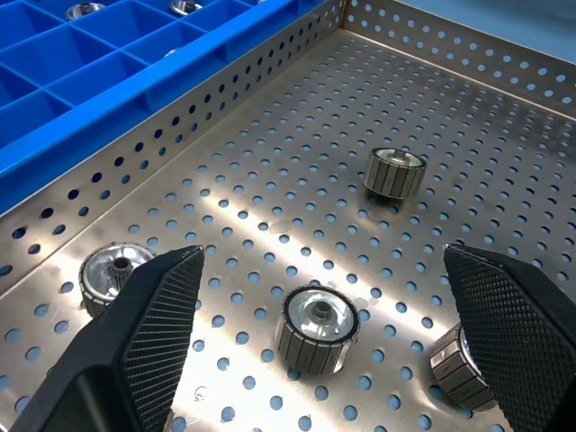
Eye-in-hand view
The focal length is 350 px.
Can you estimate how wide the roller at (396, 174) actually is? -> Approximately 3.7 centimetres.
